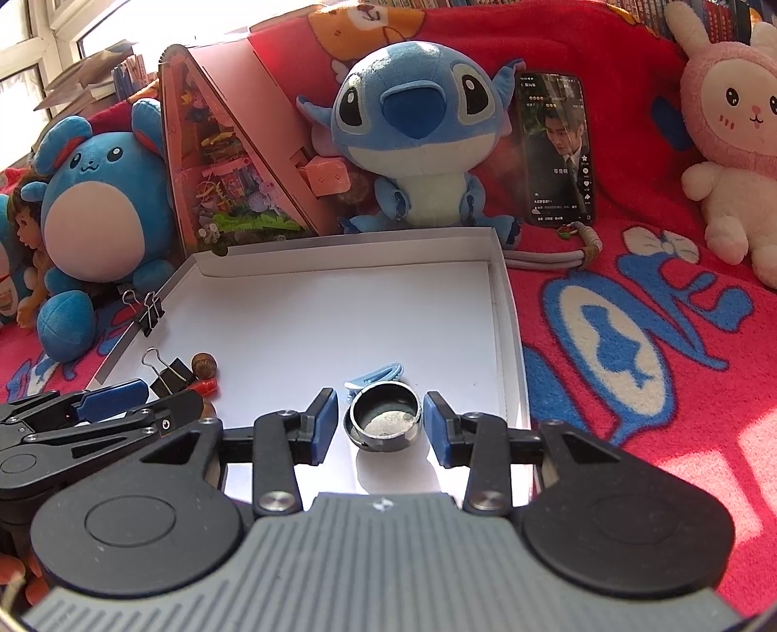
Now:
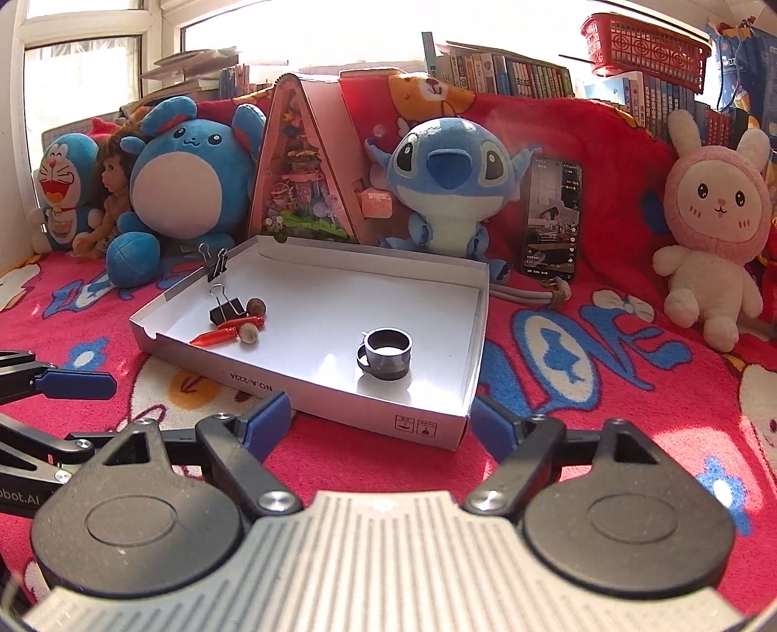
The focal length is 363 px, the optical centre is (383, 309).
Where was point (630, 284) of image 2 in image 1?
[660, 215]
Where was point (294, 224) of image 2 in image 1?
[232, 228]
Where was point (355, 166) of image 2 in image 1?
[291, 135]
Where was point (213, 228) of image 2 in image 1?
[143, 258]
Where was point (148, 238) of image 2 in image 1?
[74, 298]
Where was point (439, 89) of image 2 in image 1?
[377, 14]
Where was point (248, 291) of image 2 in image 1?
[194, 336]
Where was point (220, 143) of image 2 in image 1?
[121, 157]
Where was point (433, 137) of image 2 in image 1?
[382, 73]
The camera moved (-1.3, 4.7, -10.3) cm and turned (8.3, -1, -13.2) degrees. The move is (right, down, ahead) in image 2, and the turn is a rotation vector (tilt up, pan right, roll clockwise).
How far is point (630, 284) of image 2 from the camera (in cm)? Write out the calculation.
In image 1: (660, 215)
Lens distortion: too large to triangulate
Depth ≈ 39.7 cm
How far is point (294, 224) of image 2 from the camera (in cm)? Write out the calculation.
In image 1: (232, 228)
Lens distortion: too large to triangulate
Depth ≈ 45.6 cm
